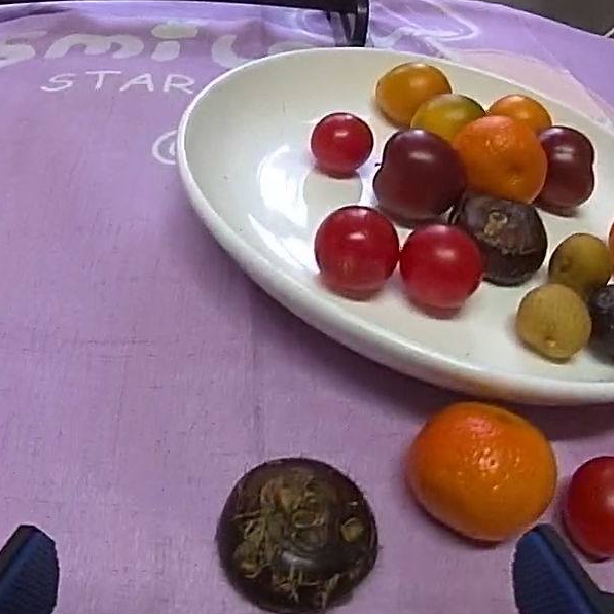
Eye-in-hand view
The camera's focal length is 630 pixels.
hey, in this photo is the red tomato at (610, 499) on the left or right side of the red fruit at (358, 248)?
Right.
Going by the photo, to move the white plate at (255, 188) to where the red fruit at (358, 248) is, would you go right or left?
Right.
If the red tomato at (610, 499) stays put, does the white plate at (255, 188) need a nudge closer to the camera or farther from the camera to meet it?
Closer.
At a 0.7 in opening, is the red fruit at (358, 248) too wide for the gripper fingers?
Yes.
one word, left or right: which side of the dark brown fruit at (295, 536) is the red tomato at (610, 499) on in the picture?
Right.
